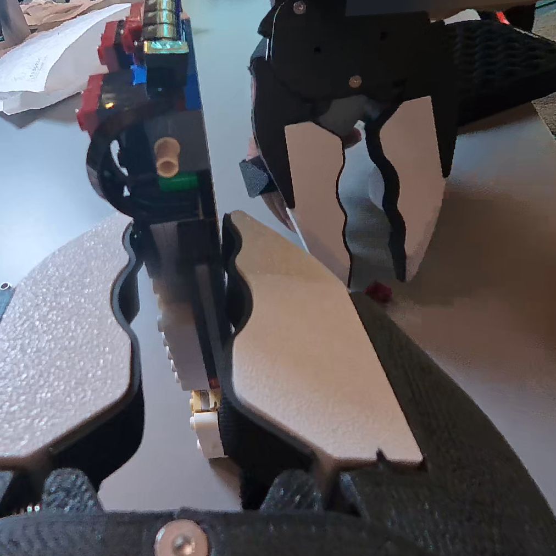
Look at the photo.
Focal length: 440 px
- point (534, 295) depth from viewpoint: 26.8 centimetres
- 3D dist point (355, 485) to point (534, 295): 23.6 centimetres
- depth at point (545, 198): 31.7 centimetres
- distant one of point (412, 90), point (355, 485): Point (412, 90)
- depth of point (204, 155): 9.9 centimetres
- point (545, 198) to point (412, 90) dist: 14.4 centimetres
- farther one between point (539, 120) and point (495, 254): Point (539, 120)
